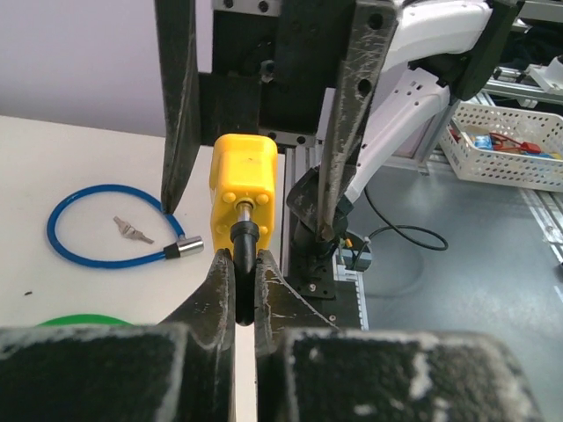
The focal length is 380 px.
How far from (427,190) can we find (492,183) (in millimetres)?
158

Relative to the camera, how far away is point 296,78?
22.6cm

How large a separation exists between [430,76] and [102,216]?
53.7 cm

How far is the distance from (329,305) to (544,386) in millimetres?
301

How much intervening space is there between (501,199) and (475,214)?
94mm

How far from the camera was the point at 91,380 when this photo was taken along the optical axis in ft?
0.100

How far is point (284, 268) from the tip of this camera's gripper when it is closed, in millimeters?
463

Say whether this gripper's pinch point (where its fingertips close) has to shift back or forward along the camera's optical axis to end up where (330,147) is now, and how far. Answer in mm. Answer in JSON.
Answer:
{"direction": "forward", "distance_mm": 49}

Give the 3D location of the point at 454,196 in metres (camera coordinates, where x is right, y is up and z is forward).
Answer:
(0.346, 0.029, 0.788)

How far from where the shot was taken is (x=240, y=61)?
229 mm

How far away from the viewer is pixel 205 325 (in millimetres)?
76

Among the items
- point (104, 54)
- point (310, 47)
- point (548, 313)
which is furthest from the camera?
point (104, 54)

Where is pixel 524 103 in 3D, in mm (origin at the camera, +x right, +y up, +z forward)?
(710, 316, 1161)

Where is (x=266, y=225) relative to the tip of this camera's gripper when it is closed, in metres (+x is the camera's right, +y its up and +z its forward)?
(0.007, 0.012, 0.004)

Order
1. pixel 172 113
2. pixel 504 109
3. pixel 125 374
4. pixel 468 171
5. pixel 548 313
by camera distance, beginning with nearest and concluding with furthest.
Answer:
pixel 125 374 → pixel 172 113 → pixel 548 313 → pixel 468 171 → pixel 504 109

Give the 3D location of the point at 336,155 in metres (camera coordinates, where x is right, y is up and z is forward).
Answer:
(0.027, 0.028, 0.194)

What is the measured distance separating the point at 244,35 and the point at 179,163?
0.088 metres

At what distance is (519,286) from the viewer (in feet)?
2.129

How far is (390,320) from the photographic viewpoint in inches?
22.25

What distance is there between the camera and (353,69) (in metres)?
0.196

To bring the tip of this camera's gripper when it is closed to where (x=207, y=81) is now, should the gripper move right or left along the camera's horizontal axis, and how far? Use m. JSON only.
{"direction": "left", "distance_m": 0.032}

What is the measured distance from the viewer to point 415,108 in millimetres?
501

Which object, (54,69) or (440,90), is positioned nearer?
(440,90)

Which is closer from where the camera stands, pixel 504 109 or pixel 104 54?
pixel 104 54

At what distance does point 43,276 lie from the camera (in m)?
0.521

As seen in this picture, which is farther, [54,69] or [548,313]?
[54,69]

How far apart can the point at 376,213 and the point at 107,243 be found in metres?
0.474
